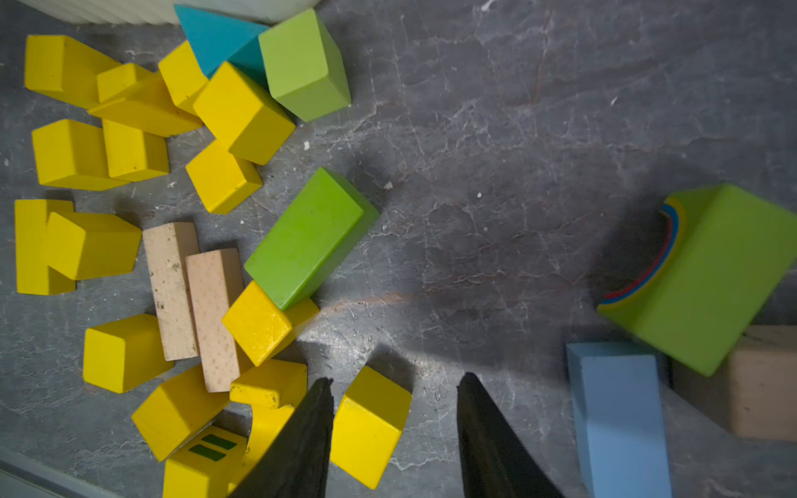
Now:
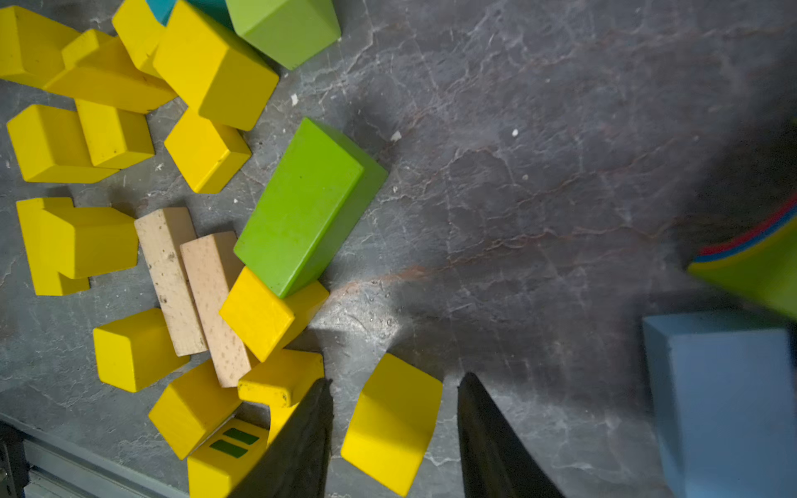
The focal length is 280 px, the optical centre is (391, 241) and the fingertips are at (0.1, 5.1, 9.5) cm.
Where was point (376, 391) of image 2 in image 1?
[356, 399]
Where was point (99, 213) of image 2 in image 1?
[106, 220]
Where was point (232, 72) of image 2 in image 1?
[262, 122]
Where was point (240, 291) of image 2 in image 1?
[245, 302]
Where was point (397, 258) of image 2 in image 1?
[381, 284]
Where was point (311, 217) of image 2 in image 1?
[317, 245]
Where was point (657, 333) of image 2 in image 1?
[574, 356]
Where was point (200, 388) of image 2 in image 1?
[188, 391]
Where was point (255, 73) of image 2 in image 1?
[278, 124]
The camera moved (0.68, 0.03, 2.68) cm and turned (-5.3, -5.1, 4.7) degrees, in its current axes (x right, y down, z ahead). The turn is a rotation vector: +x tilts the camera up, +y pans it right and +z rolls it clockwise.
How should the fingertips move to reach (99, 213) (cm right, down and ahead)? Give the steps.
In image 1: (106, 220)
Lens distortion: small
Corrected for the turn = (106, 220) rotated by (5.3, 5.1, -4.7) degrees = (149, 217)
Disparity in x = 149 - 99 = 50 px
Pixels from centre = 149 - 391 = -242 px
Depth = (focal length * move right - pixels from centre * move ahead) / disparity = (280 * 0.68 - (-242) * 2.68) / 50 = (190.4 - (-648.56)) / 50 = 838.96 / 50 = 16.8 cm
Right of the camera: about -17.6 cm
Down from the camera: about -1.5 cm
From the fingertips = (right, down, depth) - fingertips = (-17.6, -1.5, 16.8) - (0.1, 5.1, 9.5) = (-17.7, -6.6, 7.3) cm
Is that point where the fingertips would close? no
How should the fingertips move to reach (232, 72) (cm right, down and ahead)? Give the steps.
In image 1: (262, 122)
Lens distortion: small
Corrected for the turn = (262, 122) rotated by (5.3, 5.1, -4.7) degrees = (276, 106)
Disparity in x = 276 - 232 = 44 px
Pixels from centre = 276 - 391 = -115 px
Depth = (focal length * move right - pixels from centre * move ahead) / disparity = (280 * 0.68 - (-115) * 2.68) / 44 = (190.4 - (-308.2)) / 44 = 498.6 / 44 = 11.3 cm
Right of the camera: about -6.5 cm
Down from the camera: about -6.4 cm
From the fingertips = (right, down, depth) - fingertips = (-6.5, -6.4, 11.3) - (0.1, 5.1, 9.5) = (-6.6, -11.5, 1.8) cm
Is that point where the fingertips would close? no
